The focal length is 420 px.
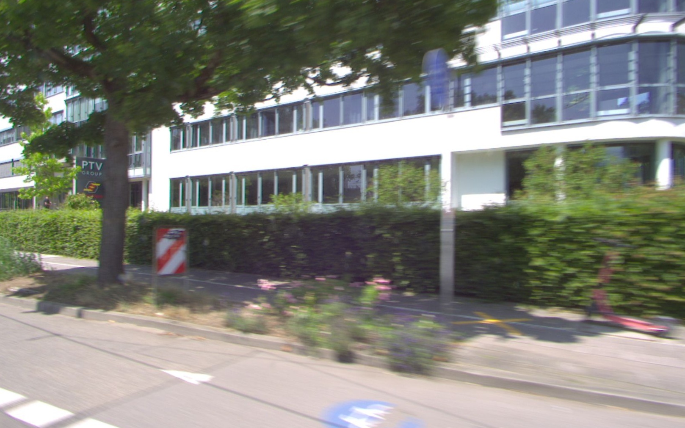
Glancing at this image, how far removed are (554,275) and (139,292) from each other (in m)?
7.21

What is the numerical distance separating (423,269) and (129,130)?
598 centimetres

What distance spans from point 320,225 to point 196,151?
17509 mm

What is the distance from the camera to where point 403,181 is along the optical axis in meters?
14.1

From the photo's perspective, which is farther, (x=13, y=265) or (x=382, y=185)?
(x=382, y=185)

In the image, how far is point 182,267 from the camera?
7.27 m

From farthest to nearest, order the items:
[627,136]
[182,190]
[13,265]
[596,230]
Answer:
[182,190] > [627,136] > [13,265] > [596,230]

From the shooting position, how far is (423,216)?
328 inches

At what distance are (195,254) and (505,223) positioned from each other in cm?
885

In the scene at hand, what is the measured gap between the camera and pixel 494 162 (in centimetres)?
1605

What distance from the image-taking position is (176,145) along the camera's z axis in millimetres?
28435

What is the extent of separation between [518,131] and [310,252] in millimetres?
9401

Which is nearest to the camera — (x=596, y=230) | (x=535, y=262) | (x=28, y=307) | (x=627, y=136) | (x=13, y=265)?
(x=596, y=230)

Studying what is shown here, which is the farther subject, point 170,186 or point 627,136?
point 170,186

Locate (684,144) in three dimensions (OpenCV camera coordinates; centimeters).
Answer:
(1134, -221, 1402)

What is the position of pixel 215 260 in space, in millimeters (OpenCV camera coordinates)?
(-3653, 1271, 11840)

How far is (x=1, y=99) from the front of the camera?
10970mm

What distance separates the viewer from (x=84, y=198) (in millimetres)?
24998

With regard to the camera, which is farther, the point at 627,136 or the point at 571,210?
the point at 627,136

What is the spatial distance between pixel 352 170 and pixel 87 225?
41.6 feet

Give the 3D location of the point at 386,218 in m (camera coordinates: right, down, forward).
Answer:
(0.94, 0.10, 8.81)

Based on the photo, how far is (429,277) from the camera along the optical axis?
8232 mm

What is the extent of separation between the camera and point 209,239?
38.8 ft
